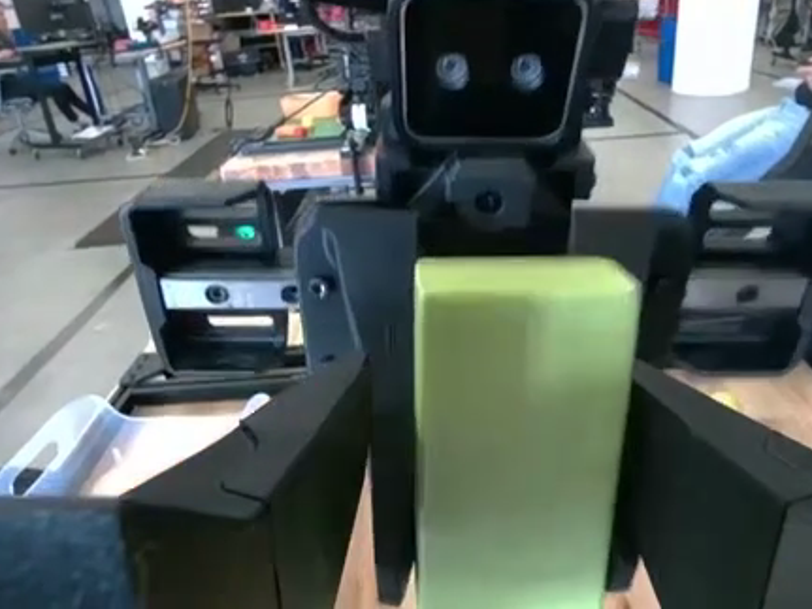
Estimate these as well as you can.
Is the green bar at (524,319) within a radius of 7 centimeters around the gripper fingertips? yes
